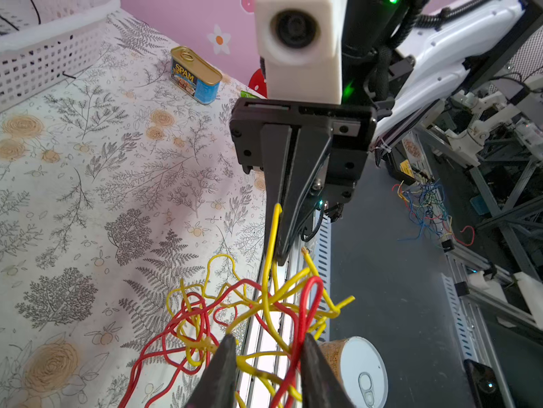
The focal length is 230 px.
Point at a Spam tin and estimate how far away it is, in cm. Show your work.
Position in the image: (194, 74)
Edges: (182, 89), (204, 60)
Size in pixels = sqrt((204 - 182)**2 + (89 - 60)**2) = 36 px
True size ~ 7.0 cm
Distance = focal length * true size / size in pixels = 230 * 7.0 / 36 = 44.7 cm
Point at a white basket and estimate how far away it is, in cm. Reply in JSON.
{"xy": [4, 68], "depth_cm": 25.9}
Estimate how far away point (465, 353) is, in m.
0.477
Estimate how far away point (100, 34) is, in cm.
36.8
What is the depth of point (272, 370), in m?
0.300
